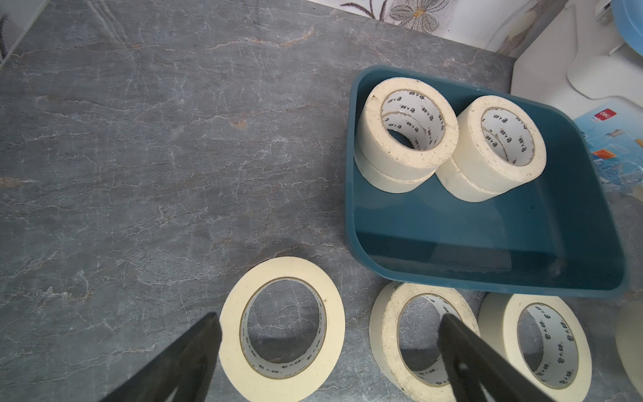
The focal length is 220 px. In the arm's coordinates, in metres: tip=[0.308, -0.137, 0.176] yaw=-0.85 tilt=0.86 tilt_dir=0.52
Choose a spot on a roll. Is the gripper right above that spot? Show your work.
Roll: pixel (264, 380)
Spot straight below the gripper: (293, 303)
Offset right in the image: about -0.026 m
Offset up in the image: about -0.055 m
Image right, in the arm's axes = (cos(yaw), sin(yaw)) = (cos(-0.85), sin(-0.85)) = (0.660, -0.751)
Image up, in the arm's axes = (-sin(yaw), cos(yaw)) = (0.751, 0.660)
Move = offset right * image right + offset up * image up = -0.026 * (0.660, -0.751) + (-0.055) * (0.751, 0.660) = (-0.058, -0.017) m
Target = tip + move = (0.308, -0.137) + (-0.058, -0.017) = (0.250, -0.154) m
Distance to move = sqrt((-0.058)^2 + (-0.017)^2) = 0.060 m
Lined up (within 0.02 m)? 0.060 >= 0.02, so no
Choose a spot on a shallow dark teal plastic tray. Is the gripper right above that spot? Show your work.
Shallow dark teal plastic tray: pixel (534, 240)
Spot straight below the gripper: (293, 303)
Offset right in the image: about 0.347 m
Offset up in the image: about 0.075 m
Image right, in the arm's axes = (cos(yaw), sin(yaw)) = (cos(-0.85), sin(-0.85)) = (0.660, -0.751)
Image up, in the arm's axes = (-sin(yaw), cos(yaw)) = (0.751, 0.660)
Move = offset right * image right + offset up * image up = 0.347 * (0.660, -0.751) + 0.075 * (0.751, 0.660) = (0.285, -0.211) m
Target = tip + move = (0.308, -0.137) + (0.285, -0.211) = (0.593, -0.348) m
Distance to move = sqrt(0.285^2 + (-0.211)^2) = 0.355 m
Lined up (within 0.02 m)? 0.355 >= 0.02, so no
